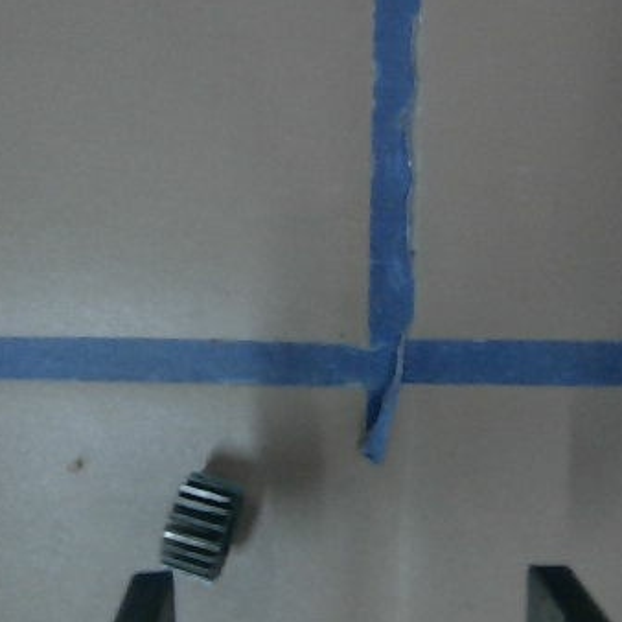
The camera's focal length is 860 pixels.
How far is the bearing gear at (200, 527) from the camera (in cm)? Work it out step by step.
Actual size ≈ 2.1 cm
Endpoints: (184, 573), (219, 478)
Size in the image = √((219 - 184)² + (573 - 478)²) = 101 px
Distance = focal length × actual size / size in the image = 860 × 2.1 / 101 = 17.9 cm
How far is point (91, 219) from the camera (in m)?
0.19
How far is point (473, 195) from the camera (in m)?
0.19
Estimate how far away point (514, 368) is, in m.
0.19
